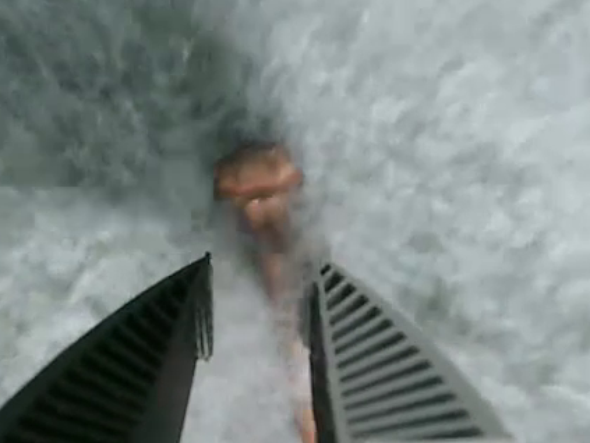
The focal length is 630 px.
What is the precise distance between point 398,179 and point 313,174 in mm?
21

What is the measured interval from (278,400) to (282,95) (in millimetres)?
72

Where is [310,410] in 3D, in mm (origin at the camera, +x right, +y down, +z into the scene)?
(3, 45, 154)

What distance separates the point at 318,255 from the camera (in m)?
0.150

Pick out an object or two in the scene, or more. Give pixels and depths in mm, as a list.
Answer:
- copper bolt (264,201): 134 mm

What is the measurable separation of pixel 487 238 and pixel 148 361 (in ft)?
0.304

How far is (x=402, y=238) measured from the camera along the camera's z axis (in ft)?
0.508

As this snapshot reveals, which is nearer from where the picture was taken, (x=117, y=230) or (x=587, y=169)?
(x=117, y=230)

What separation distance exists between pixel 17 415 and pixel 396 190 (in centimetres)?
9.9

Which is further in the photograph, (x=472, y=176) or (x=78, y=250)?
(x=472, y=176)

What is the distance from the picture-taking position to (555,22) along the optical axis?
0.521 ft

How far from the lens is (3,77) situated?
130 mm

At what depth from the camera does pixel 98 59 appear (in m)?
0.134

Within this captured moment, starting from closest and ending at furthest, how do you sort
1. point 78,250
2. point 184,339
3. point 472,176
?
point 184,339, point 78,250, point 472,176

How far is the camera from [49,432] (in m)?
0.082

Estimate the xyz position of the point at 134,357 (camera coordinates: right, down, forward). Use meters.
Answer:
(-0.026, 0.022, 0.102)

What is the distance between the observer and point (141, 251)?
0.461 feet

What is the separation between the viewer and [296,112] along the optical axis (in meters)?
0.145
